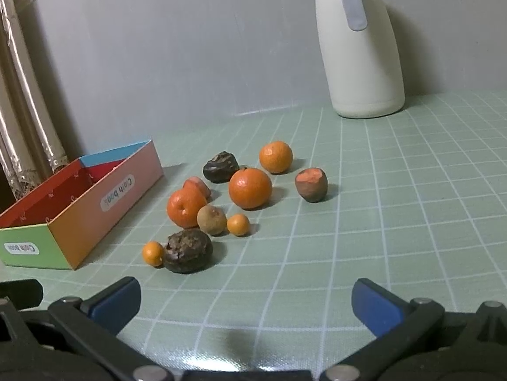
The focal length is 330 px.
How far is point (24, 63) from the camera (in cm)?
69.4
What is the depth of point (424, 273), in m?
0.179
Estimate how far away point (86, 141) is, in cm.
85.0
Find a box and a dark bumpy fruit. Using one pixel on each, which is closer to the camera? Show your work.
Box: at (54, 227), depth ~ 28.0 cm
Dark bumpy fruit: at (188, 249), depth ~ 24.6 cm
Comparison: 24.6 < 28.0
Closer: dark bumpy fruit
